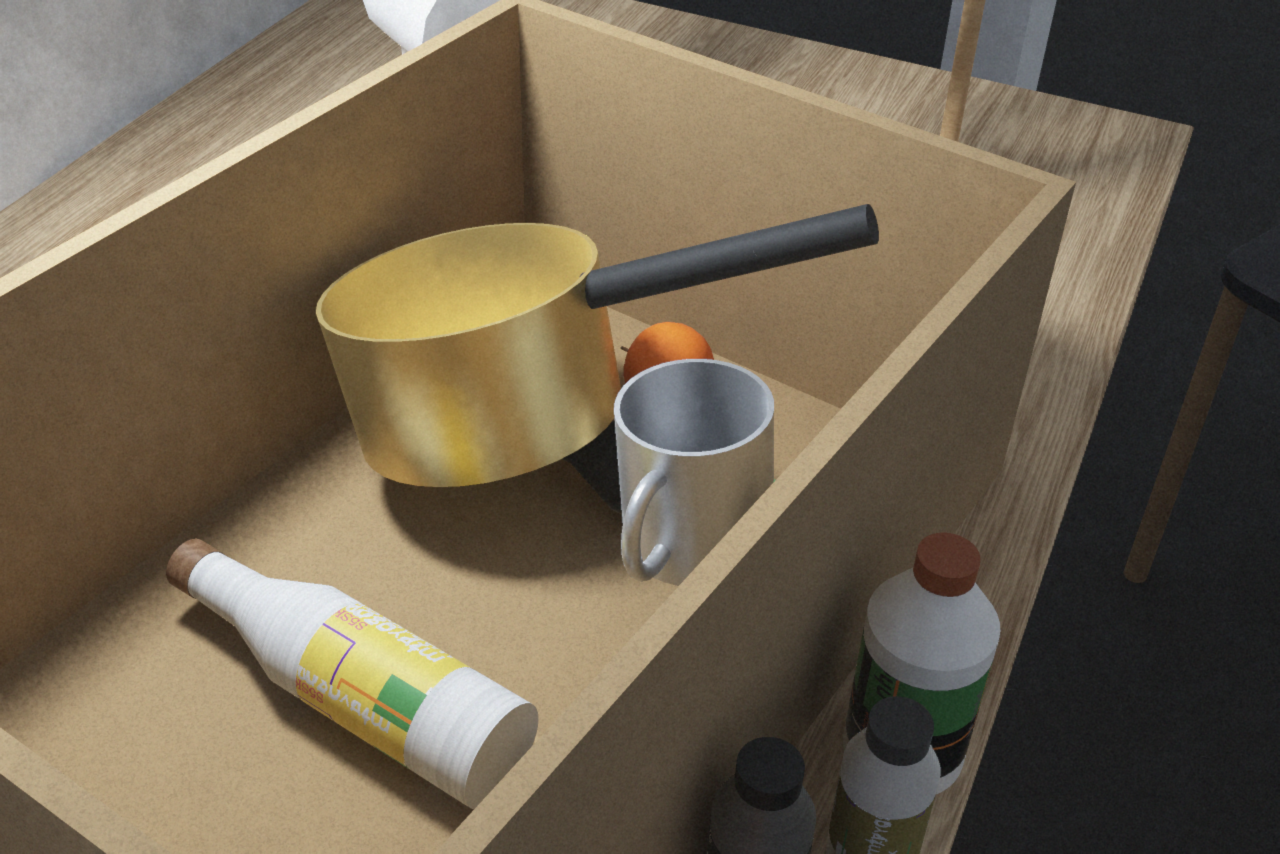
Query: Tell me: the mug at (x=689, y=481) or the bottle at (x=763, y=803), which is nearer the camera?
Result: The bottle.
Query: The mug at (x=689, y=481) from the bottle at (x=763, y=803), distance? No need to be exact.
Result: Approximately 7 inches.
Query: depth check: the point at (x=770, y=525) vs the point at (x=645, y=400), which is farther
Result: The point at (x=645, y=400).
